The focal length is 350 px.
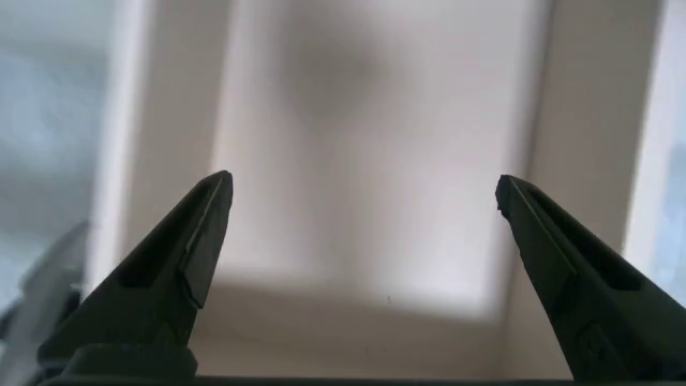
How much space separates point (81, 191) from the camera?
2.403 feet

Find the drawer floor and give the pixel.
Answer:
(364,160)

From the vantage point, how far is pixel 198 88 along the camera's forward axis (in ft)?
0.983

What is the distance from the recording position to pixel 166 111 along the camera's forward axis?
27.1 cm
